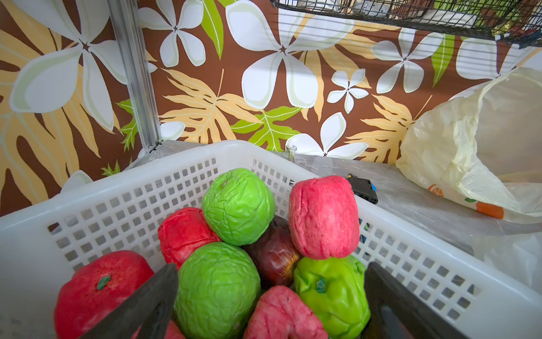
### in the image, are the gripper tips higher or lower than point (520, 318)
higher

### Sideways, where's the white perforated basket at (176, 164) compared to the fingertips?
10.7 cm left

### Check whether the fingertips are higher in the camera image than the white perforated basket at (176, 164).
no

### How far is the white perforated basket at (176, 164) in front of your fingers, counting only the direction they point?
13.3 cm

